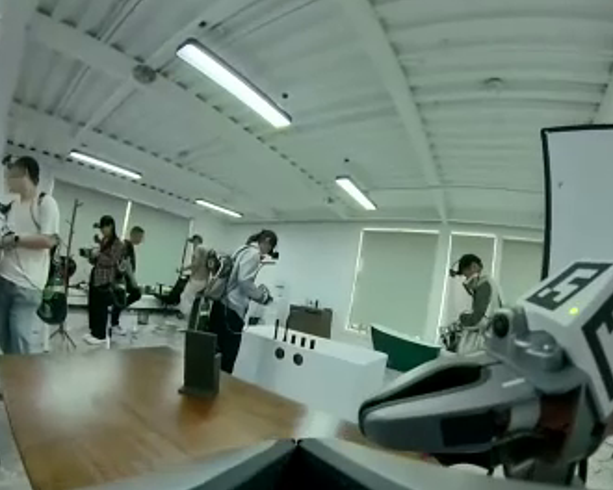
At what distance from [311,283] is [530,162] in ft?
11.770

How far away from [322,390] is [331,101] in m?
2.631

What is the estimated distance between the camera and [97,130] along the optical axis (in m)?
3.328

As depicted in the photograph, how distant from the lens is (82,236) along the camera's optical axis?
4361 millimetres

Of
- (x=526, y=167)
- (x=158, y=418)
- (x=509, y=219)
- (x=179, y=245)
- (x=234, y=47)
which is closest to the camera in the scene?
(x=158, y=418)

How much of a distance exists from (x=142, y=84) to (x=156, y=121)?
1353 millimetres

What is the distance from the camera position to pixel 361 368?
1983 mm

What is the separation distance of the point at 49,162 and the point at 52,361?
5.626m

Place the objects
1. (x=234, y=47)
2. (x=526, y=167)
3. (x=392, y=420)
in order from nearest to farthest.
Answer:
(x=392, y=420), (x=234, y=47), (x=526, y=167)

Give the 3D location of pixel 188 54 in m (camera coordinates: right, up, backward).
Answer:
(-0.782, 1.357, -1.724)

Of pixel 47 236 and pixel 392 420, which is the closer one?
pixel 392 420

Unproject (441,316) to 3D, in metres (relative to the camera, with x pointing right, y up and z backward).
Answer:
(2.151, -1.077, -4.148)

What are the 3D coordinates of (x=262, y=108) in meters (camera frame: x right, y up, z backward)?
(-0.358, 1.185, -2.340)

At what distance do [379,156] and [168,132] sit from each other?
2746 millimetres

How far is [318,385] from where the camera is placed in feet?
6.857

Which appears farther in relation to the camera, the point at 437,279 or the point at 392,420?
the point at 437,279

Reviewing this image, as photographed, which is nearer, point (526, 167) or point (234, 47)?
point (234, 47)

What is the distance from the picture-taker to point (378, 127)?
290.8 centimetres

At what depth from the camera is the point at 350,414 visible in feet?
6.402

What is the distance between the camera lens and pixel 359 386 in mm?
1992

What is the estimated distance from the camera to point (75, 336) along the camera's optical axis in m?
2.803

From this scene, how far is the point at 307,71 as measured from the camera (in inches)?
90.39

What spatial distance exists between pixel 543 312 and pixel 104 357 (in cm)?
98.4
